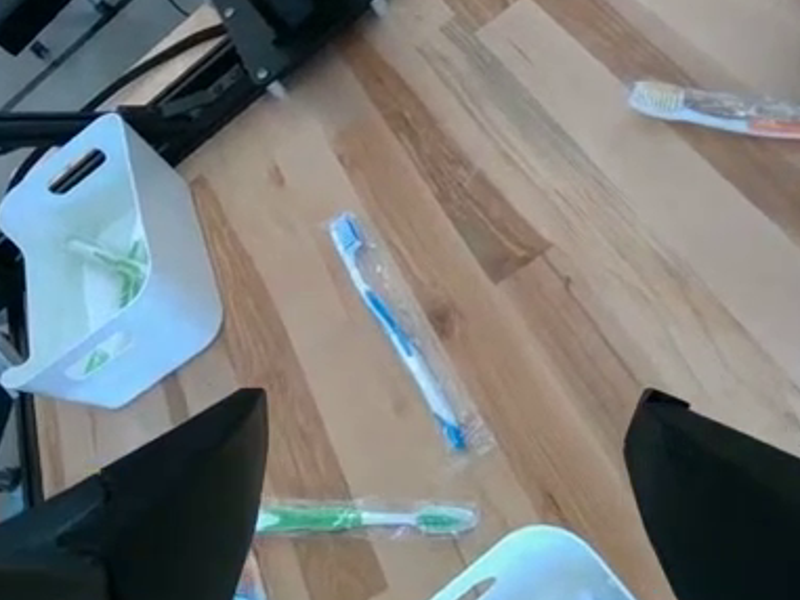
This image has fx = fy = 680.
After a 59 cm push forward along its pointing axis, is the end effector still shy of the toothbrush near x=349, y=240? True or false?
False.
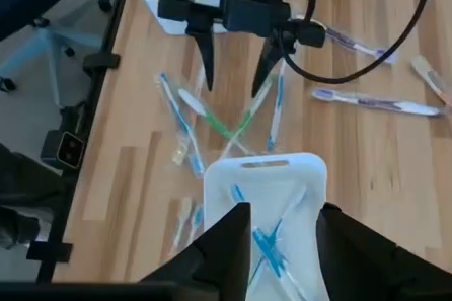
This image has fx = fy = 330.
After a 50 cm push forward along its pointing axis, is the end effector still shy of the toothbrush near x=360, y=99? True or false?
False.
